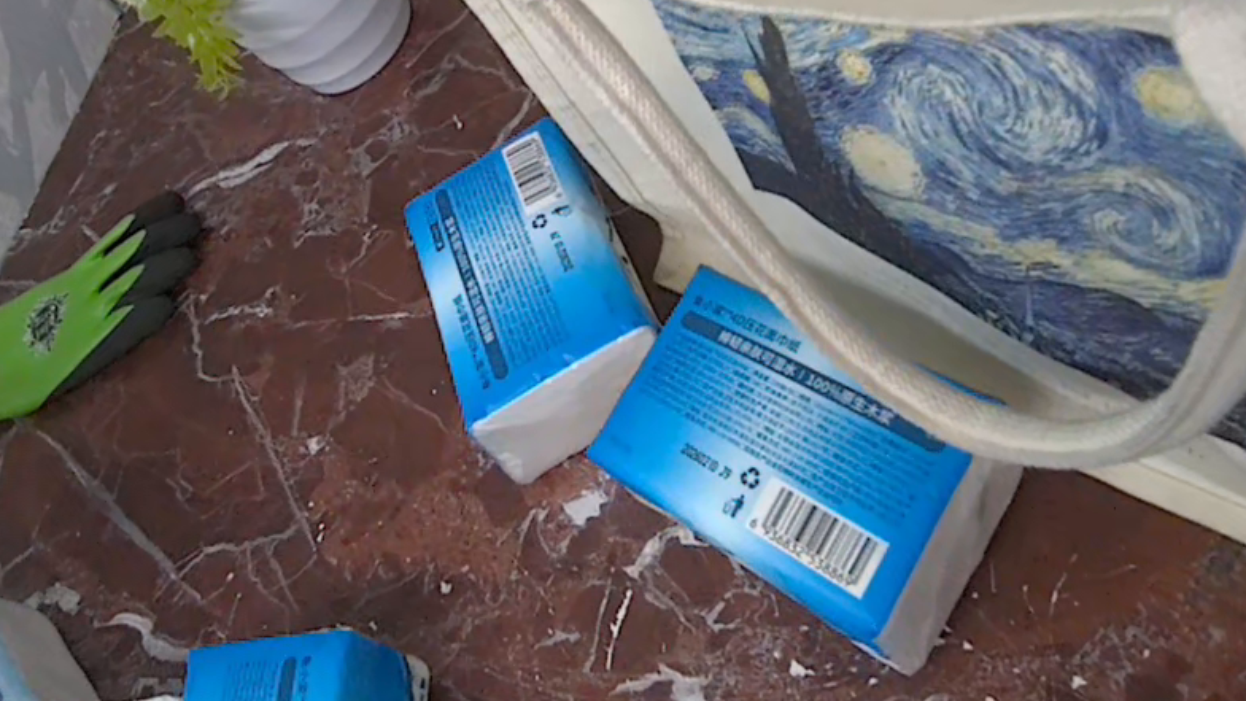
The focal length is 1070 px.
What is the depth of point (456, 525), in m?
0.529
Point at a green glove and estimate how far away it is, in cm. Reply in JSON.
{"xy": [73, 325], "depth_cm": 71.6}
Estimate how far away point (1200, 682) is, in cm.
36.3
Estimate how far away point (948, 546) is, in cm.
36.7
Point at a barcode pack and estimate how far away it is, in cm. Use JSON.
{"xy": [541, 304], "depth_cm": 47.3}
